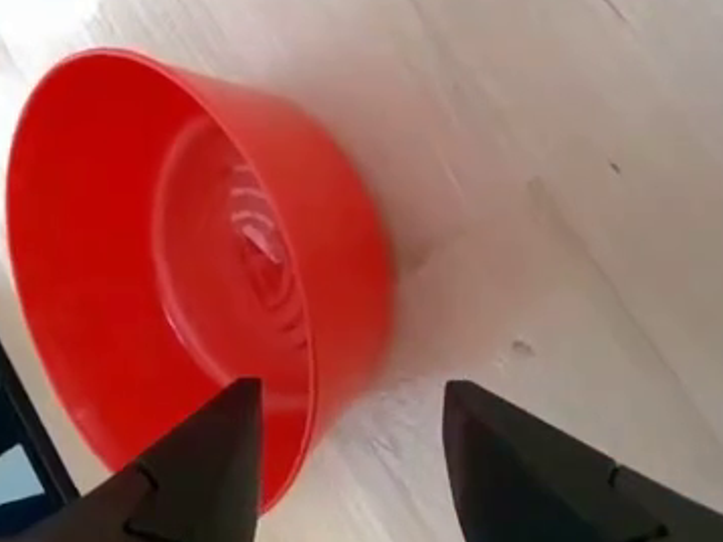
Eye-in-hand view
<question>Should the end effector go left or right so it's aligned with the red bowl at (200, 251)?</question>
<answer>Left.</answer>
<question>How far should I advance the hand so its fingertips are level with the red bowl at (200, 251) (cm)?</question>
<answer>9.5 centimetres.</answer>
